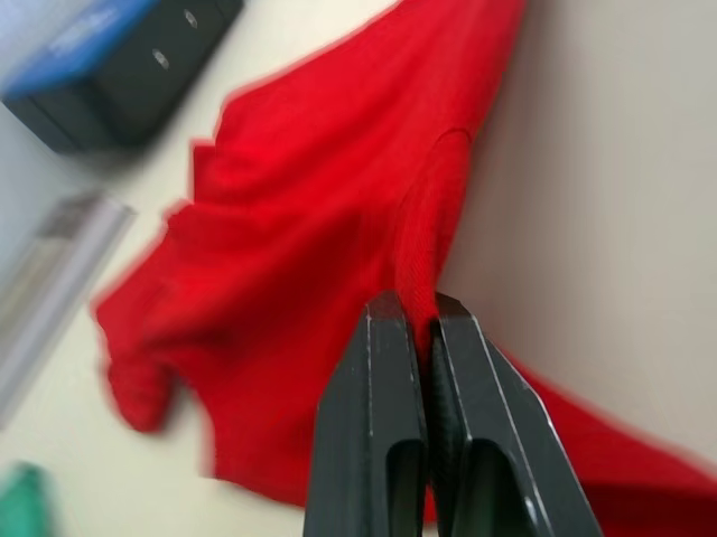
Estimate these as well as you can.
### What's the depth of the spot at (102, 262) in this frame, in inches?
15.1 in.

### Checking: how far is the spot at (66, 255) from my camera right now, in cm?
40.1 cm.

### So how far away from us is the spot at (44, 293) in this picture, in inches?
15.1 in.

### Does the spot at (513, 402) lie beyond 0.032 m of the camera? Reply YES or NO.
YES.

